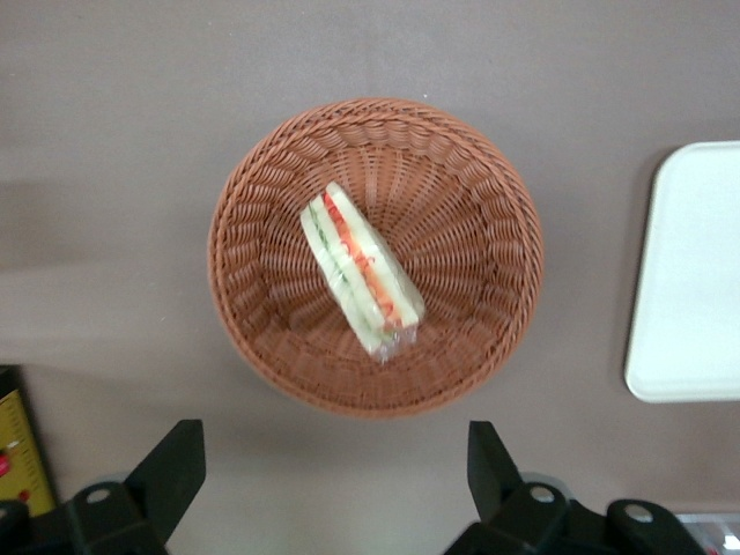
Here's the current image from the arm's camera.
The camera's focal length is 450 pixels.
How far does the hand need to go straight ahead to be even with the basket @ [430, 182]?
about 261 mm
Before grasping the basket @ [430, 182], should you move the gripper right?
yep
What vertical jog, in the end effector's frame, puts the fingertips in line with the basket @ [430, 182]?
102 mm up
